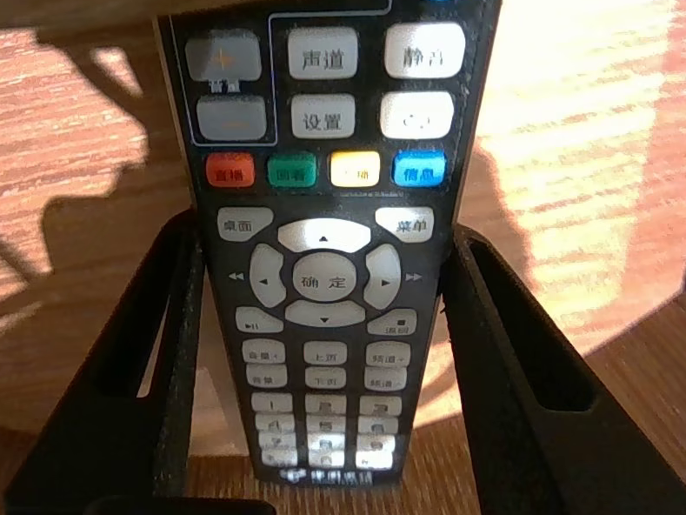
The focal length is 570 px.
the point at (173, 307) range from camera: 10.1 centimetres
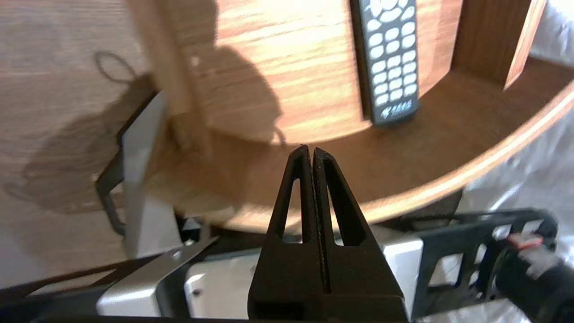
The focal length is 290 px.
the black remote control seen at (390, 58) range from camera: 25.6 centimetres
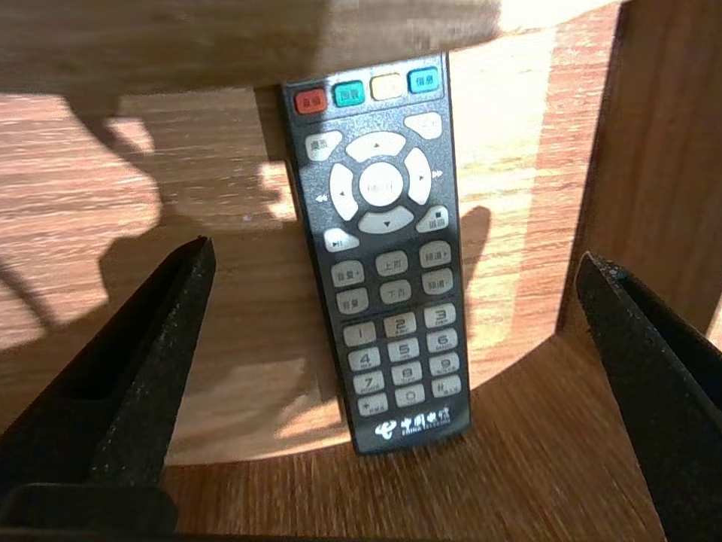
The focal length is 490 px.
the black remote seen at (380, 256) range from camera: 15.8 centimetres
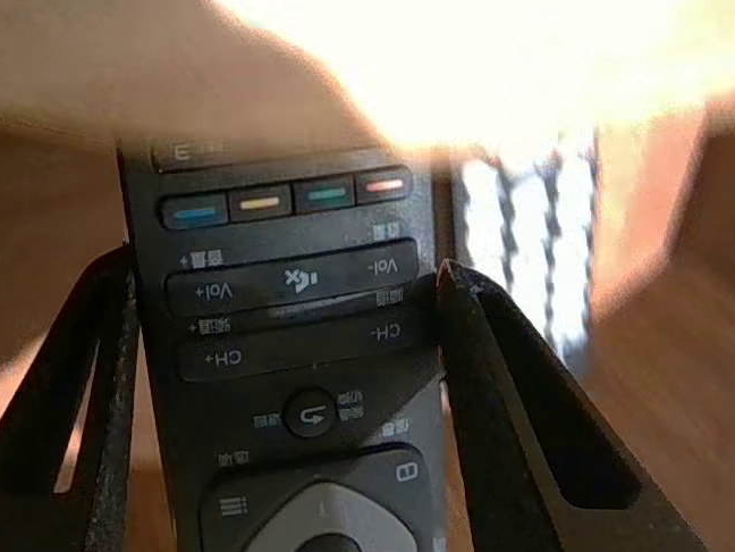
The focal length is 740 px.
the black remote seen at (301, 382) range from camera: 10.8 centimetres
